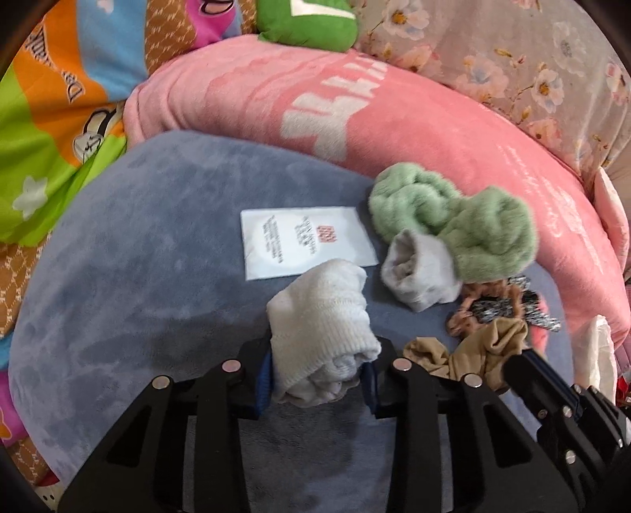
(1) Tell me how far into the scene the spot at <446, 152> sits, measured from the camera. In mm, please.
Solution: 258 mm
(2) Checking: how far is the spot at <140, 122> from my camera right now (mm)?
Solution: 279 mm
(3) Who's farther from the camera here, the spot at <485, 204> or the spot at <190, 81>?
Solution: The spot at <190, 81>
